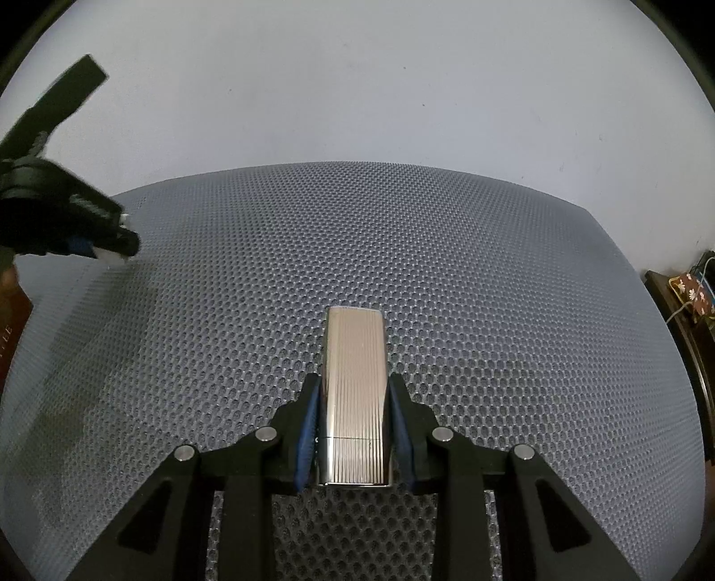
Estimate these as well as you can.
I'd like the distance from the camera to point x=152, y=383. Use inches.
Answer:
5.9
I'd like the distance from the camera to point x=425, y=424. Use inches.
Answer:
3.3
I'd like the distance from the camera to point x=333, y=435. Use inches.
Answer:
3.9
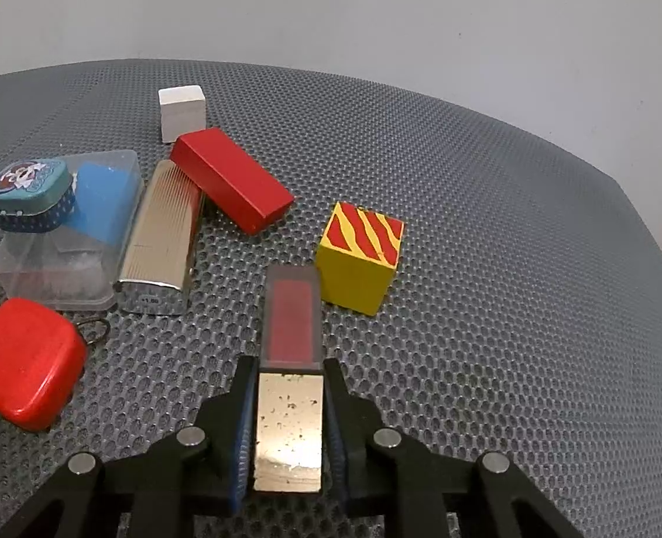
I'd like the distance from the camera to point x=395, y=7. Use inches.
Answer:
11.4
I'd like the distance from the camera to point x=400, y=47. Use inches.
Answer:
12.7
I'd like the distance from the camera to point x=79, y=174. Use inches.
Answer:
5.4
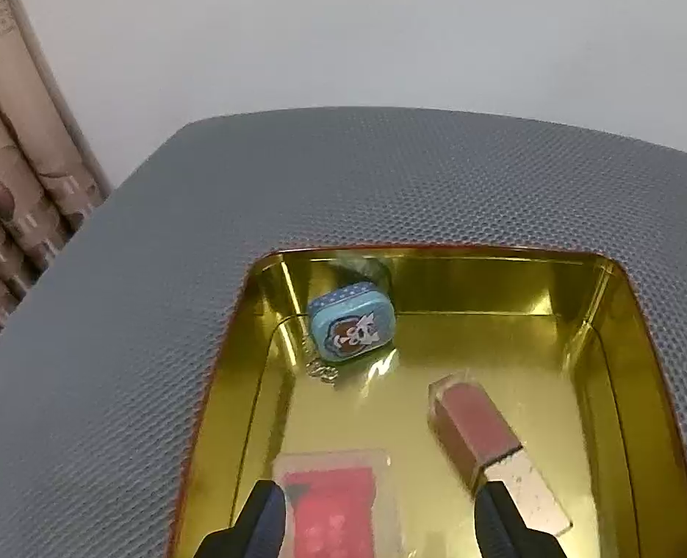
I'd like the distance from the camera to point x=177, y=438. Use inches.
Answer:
8.2
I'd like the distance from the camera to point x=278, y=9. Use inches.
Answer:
15.3
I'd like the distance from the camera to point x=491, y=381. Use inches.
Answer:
7.7
